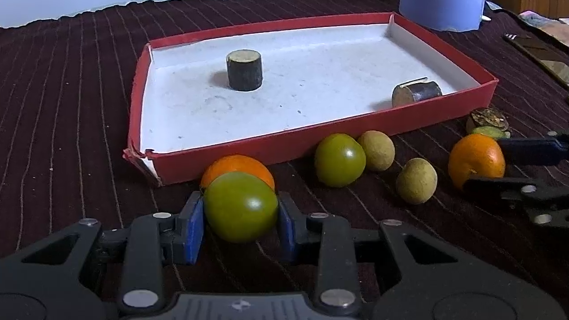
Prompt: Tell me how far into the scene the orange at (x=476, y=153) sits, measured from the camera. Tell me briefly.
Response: The depth of the orange at (x=476, y=153) is 7.0 inches.

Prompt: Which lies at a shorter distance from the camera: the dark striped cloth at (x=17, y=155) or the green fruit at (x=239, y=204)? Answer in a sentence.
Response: The nearer to the camera, of the dark striped cloth at (x=17, y=155) and the green fruit at (x=239, y=204), is the green fruit.

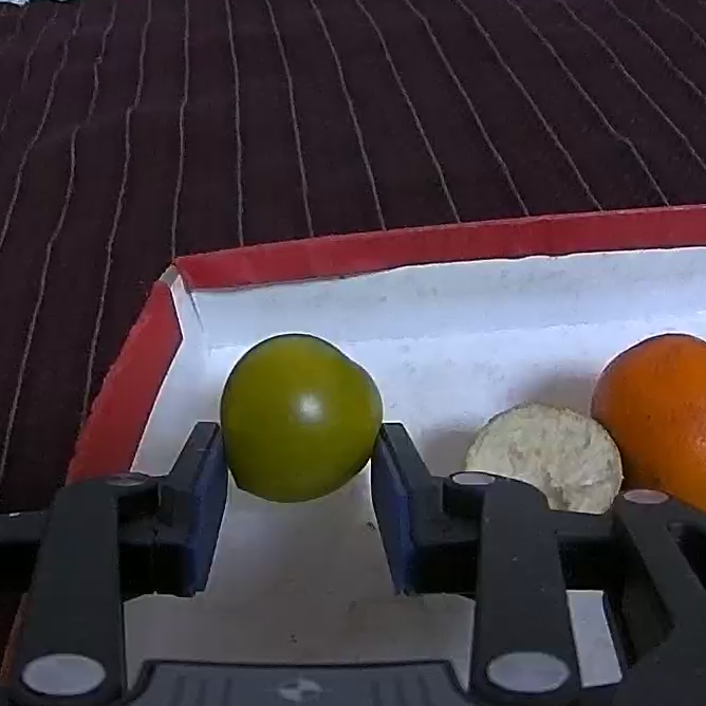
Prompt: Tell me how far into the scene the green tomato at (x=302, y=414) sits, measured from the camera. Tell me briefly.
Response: The depth of the green tomato at (x=302, y=414) is 5.4 inches.

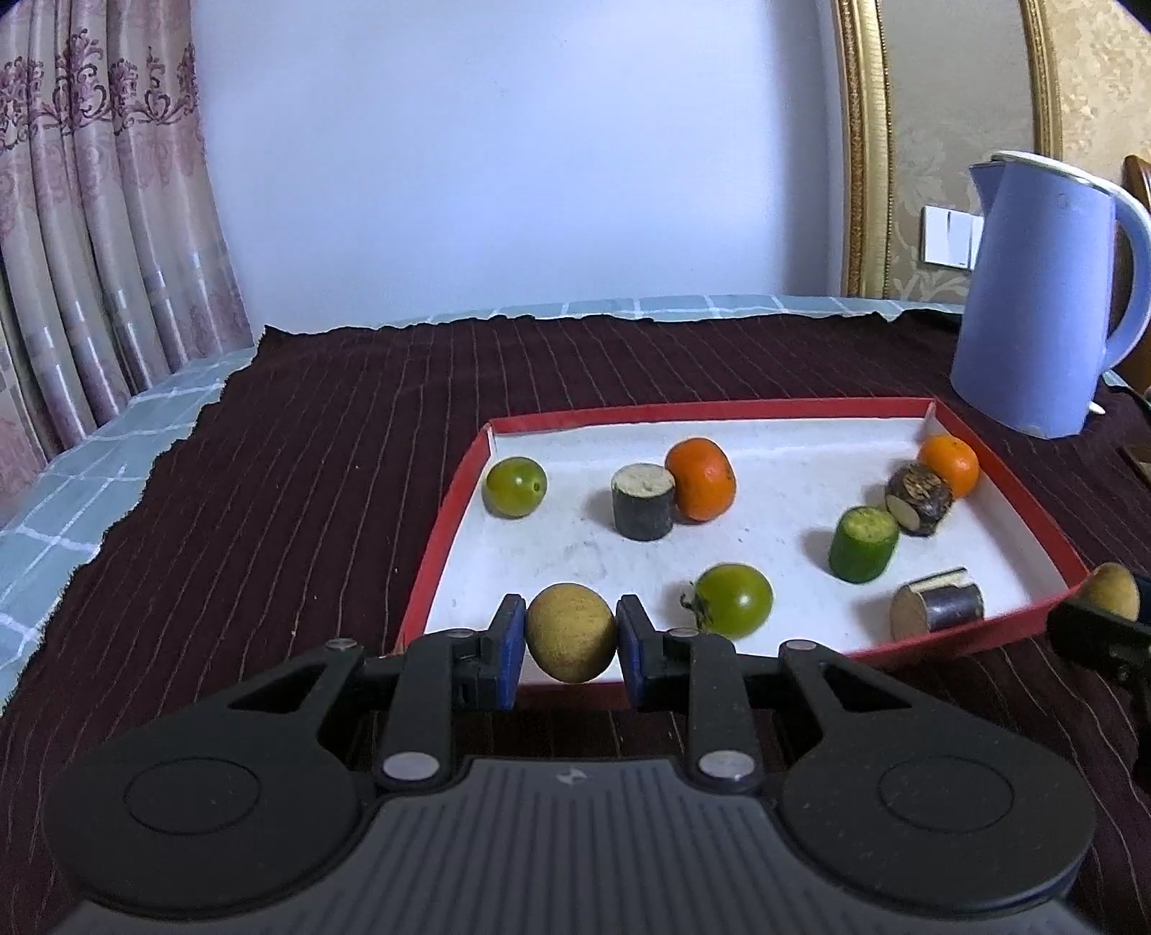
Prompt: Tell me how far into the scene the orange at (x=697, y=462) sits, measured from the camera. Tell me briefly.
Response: The depth of the orange at (x=697, y=462) is 10.6 inches.

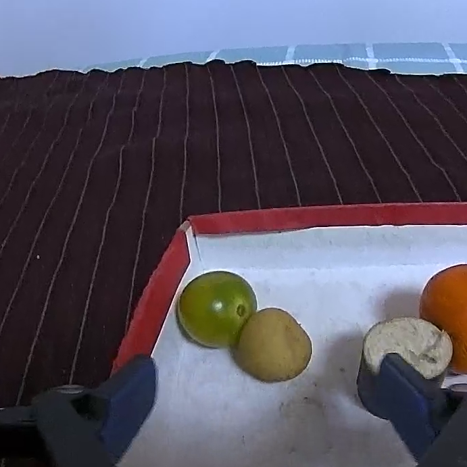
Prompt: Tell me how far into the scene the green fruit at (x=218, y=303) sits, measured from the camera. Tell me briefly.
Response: The depth of the green fruit at (x=218, y=303) is 8.1 inches.

